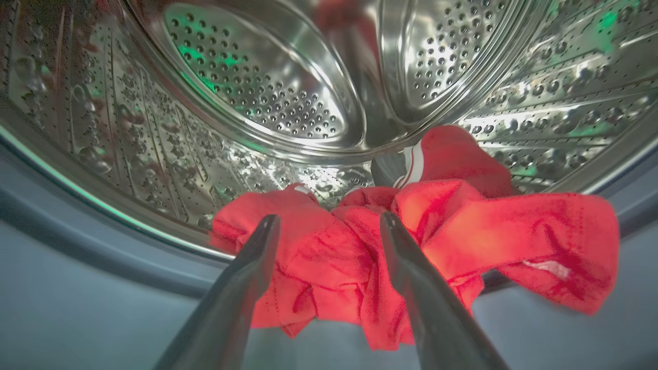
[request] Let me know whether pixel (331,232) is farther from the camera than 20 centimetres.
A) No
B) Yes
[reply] A
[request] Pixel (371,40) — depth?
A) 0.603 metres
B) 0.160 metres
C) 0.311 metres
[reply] C
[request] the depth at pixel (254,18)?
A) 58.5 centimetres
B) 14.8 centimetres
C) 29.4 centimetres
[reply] C
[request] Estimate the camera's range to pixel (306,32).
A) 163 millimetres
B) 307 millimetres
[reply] B
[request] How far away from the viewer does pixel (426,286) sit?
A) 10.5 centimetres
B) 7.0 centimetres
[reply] B
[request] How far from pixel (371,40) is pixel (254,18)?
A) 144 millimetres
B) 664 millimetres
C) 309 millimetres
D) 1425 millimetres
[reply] A
